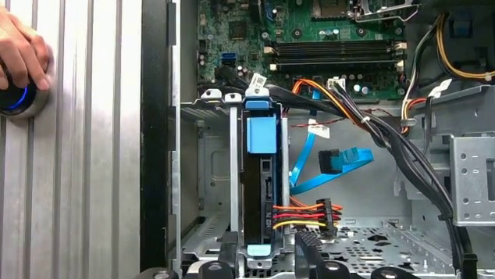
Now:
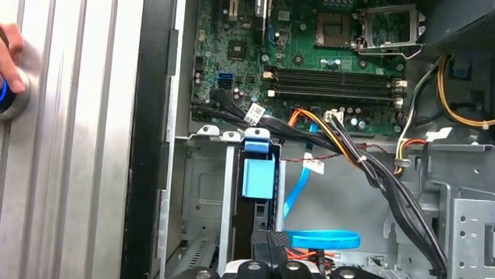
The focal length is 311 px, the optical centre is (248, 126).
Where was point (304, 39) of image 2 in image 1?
[302, 13]
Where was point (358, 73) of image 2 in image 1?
[357, 41]
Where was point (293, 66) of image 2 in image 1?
[293, 40]
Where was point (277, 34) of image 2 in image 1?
[274, 11]
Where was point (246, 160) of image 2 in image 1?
[248, 119]
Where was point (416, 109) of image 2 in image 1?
[418, 70]
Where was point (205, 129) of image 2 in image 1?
[208, 93]
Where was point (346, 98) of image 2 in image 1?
[347, 64]
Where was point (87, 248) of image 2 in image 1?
[112, 231]
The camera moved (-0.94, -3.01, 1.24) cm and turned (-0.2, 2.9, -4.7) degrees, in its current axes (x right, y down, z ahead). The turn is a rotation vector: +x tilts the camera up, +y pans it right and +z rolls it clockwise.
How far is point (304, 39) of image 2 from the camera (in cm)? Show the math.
Same point in image 1: (302, 13)
Lens distortion: small
With the camera's turn undone = (302, 13) rotated by (0.2, -2.9, 4.7) degrees = (295, 17)
Parallax in y = 17 - 39 = -22 px
Pixels from centre = 17 - 126 = -109 px
Depth = (focal length · move down - pixels from centre · move ahead) / parallax = (311 · (-3.01) - (-109) · 1.24) / (-22) = (-936.11 - (-135.16)) / (-22) = -800.95 / (-22) = 36.4 cm
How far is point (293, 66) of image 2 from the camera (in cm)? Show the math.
Same point in image 1: (293, 40)
Lens distortion: small
With the camera's turn undone = (293, 40) rotated by (0.2, -2.9, 4.7) degrees = (284, 43)
Parallax in y = 43 - 66 = -23 px
Pixels from centre = 43 - 126 = -83 px
Depth = (focal length · move down - pixels from centre · move ahead) / parallax = (311 · (-3.01) - (-83) · 1.24) / (-23) = (-936.11 - (-102.92)) / (-23) = -833.19 / (-23) = 36.2 cm
